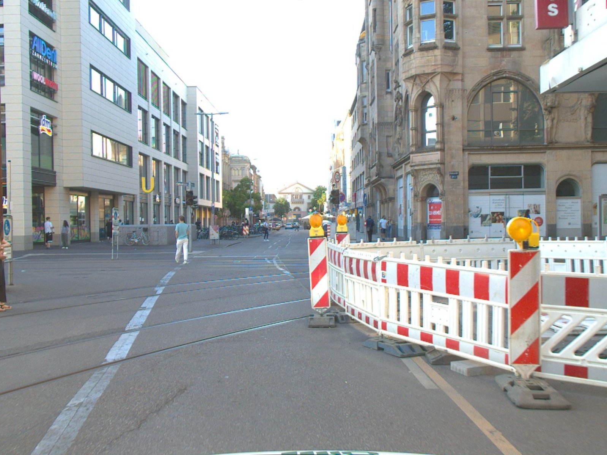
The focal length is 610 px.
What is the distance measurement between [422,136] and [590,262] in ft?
83.3

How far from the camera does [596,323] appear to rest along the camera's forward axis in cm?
817

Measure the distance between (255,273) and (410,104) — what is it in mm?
21572

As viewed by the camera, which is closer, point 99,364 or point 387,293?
point 99,364

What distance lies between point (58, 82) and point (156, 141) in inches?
1115

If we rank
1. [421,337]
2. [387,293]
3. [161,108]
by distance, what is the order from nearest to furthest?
1. [421,337]
2. [387,293]
3. [161,108]

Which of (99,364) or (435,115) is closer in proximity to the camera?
(99,364)

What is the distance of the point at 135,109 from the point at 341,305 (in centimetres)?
4658

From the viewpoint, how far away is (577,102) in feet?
114

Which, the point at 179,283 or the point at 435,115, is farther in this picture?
the point at 435,115

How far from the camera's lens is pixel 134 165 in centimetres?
5257

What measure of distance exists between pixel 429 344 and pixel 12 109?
34.0 meters

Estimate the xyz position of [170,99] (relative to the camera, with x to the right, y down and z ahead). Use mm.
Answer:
(-15879, -14605, 73046)

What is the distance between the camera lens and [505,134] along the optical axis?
3519 centimetres

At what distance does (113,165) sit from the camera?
154ft

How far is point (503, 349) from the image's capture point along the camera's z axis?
594cm

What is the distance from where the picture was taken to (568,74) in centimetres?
1238

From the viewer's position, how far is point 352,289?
933cm

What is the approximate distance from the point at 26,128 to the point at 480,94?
86.1ft

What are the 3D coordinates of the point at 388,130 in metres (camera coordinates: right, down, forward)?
(6.41, -6.99, 46.28)

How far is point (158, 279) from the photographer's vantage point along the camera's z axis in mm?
15953

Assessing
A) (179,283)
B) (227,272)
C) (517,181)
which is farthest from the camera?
(517,181)

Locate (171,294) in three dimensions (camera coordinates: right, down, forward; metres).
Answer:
(-2.78, 1.34, 12.90)
